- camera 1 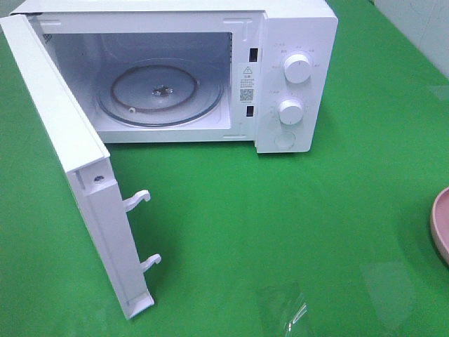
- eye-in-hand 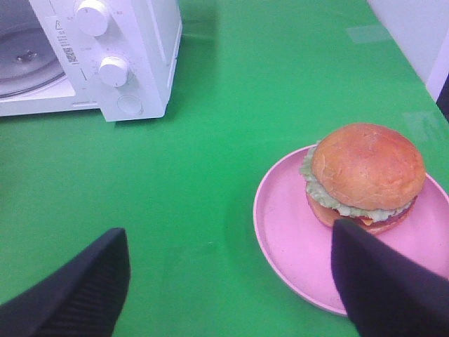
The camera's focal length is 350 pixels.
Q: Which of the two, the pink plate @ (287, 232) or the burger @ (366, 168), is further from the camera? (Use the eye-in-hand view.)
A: The pink plate.
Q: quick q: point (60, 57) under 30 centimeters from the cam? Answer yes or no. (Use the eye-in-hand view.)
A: No.
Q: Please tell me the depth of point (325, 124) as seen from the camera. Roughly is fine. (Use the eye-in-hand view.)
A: About 51 centimeters.
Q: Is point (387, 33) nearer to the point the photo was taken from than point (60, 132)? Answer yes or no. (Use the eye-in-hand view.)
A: No.
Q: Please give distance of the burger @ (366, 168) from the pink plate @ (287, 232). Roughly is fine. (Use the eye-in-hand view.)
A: About 12 centimeters.
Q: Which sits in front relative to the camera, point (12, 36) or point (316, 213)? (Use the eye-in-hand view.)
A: Point (316, 213).
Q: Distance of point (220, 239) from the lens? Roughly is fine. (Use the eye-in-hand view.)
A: About 40 centimeters.
